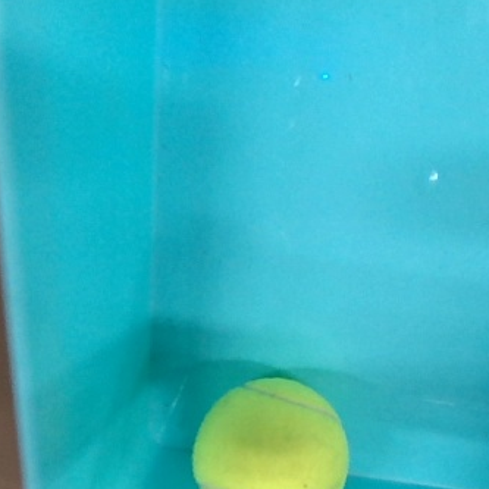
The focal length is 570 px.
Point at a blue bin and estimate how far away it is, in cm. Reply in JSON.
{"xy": [441, 193], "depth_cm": 22.1}
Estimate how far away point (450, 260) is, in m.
0.232
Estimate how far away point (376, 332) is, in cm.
24.8
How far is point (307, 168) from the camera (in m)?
0.220
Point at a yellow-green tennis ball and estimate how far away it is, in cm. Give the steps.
Location: (270, 445)
Opposite edges: (200, 487), (343, 430)
Size in the image = √((343 − 200)² + (487 − 430)²) = 154 px
True size ≈ 6.0 cm
Distance = focal length × true size ÷ size in the image = 570 × 6.0 ÷ 154 = 22.2 cm
